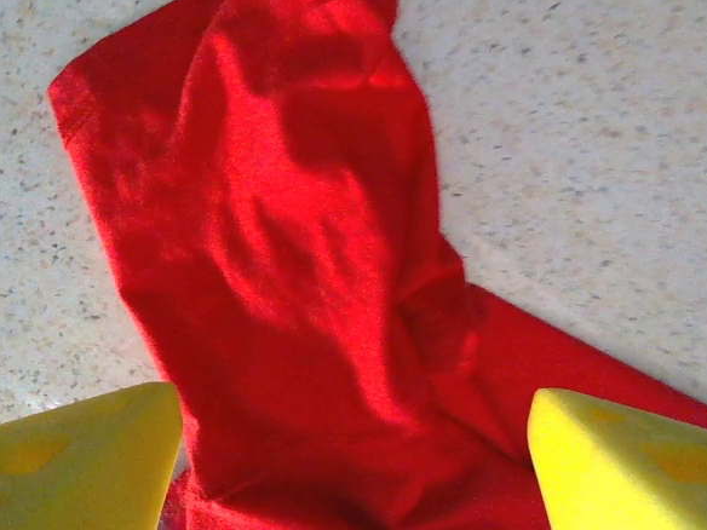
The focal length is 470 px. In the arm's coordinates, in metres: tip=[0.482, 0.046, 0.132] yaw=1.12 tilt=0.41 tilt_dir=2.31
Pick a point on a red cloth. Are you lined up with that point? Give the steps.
Red cloth: pixel (246, 130)
Going straight down, the gripper lands at: (315, 303)
Error right in the image ~ -0.026 m
Error up in the image ~ 0.067 m
Image right, in the arm's axes = (cos(yaw), sin(yaw)) = (cos(1.12), sin(1.12)) = (0.436, 0.900)
Image up, in the arm's axes = (-sin(yaw), cos(yaw)) = (-0.900, 0.436)
Move = error right * image right + error up * image up = -0.026 * (0.436, 0.900) + 0.067 * (-0.900, 0.436) = (-0.072, 0.006) m
Goal = tip + move = (0.482, 0.046) + (-0.072, 0.006) = (0.410, 0.052) m
Length of the move = sqrt((-0.072)**2 + 0.006**2) = 0.072 m
Lined up (within 0.02 m)? 0.072 >= 0.02, so no
